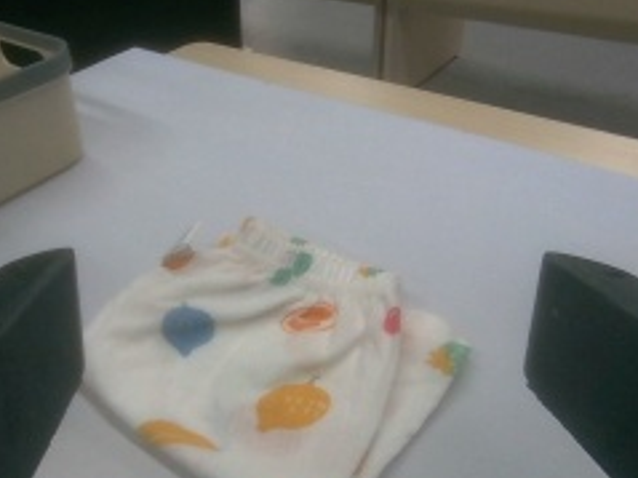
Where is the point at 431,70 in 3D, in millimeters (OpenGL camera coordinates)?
(399, 612, -2173)

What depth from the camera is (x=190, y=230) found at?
377 mm

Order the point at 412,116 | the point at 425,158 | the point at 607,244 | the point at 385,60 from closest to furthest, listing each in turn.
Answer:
the point at 607,244 < the point at 425,158 < the point at 412,116 < the point at 385,60

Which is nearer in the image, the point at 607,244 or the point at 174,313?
the point at 174,313

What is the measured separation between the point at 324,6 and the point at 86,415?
2913 millimetres

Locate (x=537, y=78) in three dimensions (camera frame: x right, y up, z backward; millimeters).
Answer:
(763, 566, -2152)

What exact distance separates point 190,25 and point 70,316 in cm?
143.4

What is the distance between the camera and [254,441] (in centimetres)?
24.5

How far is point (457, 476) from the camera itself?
24.6 centimetres

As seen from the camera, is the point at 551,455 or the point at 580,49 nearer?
the point at 551,455

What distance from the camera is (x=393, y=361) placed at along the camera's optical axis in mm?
272

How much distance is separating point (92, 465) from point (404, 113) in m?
0.42

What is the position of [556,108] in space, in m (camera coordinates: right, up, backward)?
(0.762, 0.425, -1.983)

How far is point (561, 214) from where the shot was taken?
390 millimetres

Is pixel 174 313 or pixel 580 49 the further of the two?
pixel 580 49

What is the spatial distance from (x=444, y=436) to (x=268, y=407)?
7.8 cm

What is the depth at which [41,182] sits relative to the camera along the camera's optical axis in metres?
0.43

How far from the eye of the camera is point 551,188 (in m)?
0.41

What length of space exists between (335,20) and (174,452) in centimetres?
272.7

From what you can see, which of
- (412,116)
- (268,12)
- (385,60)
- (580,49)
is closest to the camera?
(412,116)

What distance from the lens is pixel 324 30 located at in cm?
262.6

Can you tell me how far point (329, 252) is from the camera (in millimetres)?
328

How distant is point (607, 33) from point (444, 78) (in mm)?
709
